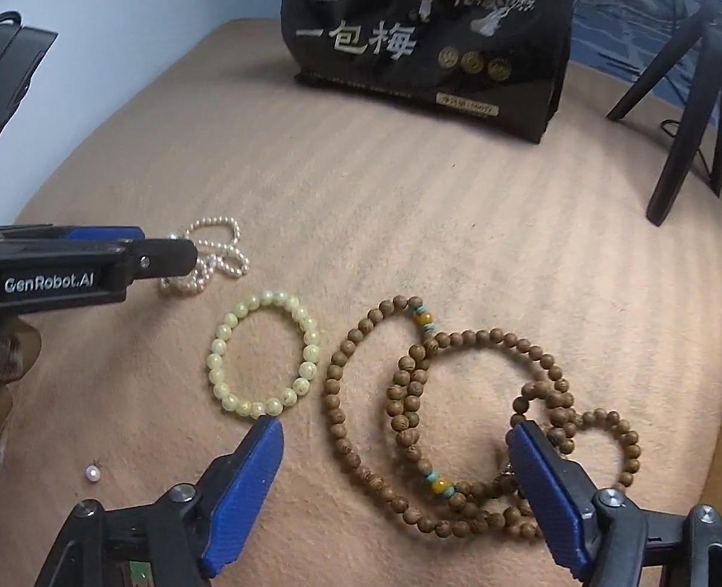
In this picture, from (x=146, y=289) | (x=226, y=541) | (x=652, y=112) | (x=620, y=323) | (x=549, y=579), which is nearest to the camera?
(x=226, y=541)

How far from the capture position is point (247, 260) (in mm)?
195

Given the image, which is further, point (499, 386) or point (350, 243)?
point (350, 243)

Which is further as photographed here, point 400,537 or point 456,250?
point 456,250

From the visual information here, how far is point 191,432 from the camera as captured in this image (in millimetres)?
149

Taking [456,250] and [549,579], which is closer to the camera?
[549,579]

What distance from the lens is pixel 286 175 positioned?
0.230m

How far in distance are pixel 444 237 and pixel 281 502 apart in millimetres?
149

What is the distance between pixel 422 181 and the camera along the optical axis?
0.693 feet

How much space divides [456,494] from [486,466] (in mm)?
20

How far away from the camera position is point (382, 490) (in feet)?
0.402

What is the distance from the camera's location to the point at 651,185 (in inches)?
7.85

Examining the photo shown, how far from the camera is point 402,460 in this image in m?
0.132

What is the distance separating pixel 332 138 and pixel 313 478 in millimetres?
217

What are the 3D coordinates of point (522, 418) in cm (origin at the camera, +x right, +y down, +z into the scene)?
(6.5, 5.0, 13.1)

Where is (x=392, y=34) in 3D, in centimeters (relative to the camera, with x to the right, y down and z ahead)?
(1.9, -19.7, 22.5)

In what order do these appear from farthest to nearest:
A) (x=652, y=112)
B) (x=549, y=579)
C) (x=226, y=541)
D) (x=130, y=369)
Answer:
(x=652, y=112) → (x=130, y=369) → (x=549, y=579) → (x=226, y=541)

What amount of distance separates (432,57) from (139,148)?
0.914 feet

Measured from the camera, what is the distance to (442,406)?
0.142m

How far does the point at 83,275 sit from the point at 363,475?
5.01 inches

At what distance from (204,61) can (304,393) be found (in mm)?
473

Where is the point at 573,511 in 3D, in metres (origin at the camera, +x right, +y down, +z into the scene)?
(0.047, 0.048, 0.061)

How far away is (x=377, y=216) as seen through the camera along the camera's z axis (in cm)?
20.0
